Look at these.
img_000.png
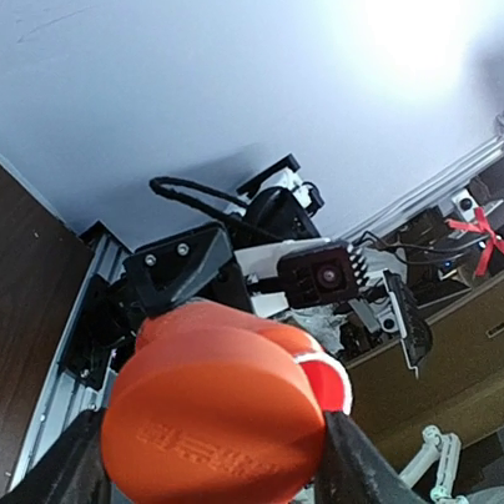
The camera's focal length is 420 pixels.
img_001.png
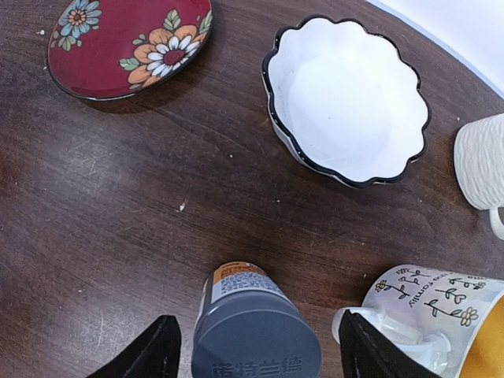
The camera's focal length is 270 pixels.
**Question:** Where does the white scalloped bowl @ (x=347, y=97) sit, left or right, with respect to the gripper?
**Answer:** right

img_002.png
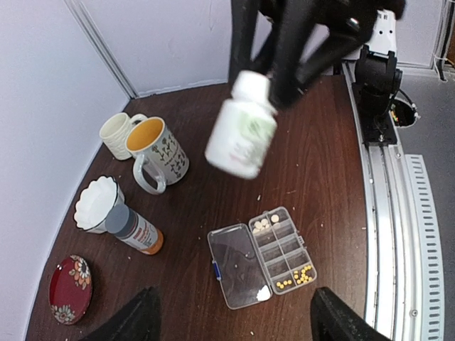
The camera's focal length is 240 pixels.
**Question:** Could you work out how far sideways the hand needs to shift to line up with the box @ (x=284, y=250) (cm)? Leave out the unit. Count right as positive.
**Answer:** +7.1

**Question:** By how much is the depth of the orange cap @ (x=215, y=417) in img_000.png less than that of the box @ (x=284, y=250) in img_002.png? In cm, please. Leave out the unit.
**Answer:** 25.6

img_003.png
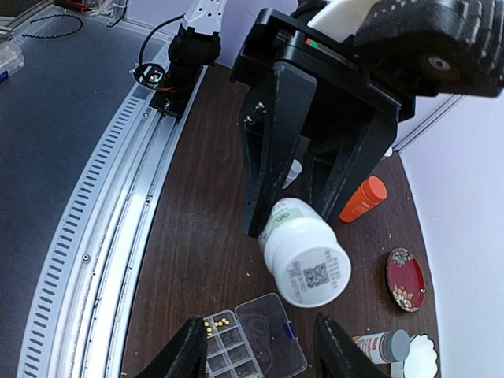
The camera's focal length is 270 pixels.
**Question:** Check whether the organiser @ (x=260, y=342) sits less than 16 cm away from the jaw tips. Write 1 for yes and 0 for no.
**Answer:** 0

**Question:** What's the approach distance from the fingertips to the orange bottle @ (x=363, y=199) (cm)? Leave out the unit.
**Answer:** 37.0

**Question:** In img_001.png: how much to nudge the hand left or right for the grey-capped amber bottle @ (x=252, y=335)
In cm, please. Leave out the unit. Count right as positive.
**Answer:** -0.3

